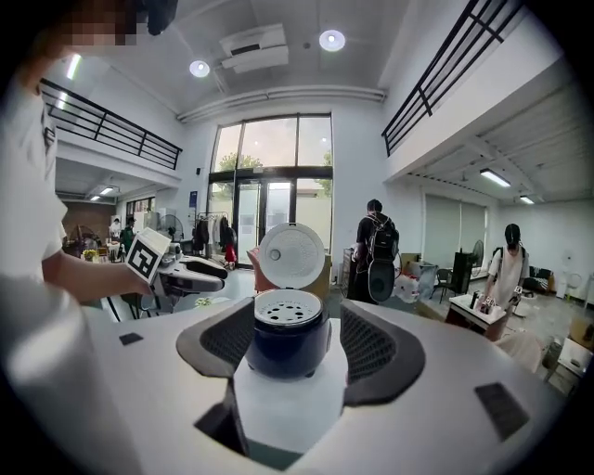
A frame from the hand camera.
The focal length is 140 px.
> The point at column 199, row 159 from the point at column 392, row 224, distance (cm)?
They're about 420.8 cm apart.
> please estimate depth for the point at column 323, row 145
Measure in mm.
It's roughly 2851 mm from the lens.
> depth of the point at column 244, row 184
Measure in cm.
It's 312.1 cm away.
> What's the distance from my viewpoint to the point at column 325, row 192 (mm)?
I'd say 2945 mm.
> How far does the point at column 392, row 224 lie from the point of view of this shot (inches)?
I'd say 52.9 in.
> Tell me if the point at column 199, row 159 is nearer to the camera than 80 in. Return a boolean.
False
